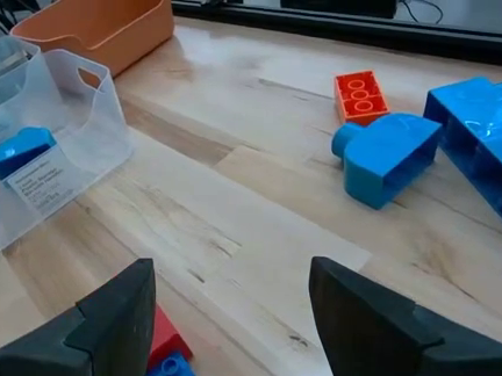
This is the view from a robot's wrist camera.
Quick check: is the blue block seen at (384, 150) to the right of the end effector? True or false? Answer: True
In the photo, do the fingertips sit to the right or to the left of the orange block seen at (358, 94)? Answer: left
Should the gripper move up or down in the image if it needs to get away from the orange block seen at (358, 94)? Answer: down
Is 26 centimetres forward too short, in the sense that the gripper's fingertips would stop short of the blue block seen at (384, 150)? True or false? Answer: False
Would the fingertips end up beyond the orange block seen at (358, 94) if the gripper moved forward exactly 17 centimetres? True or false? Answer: False
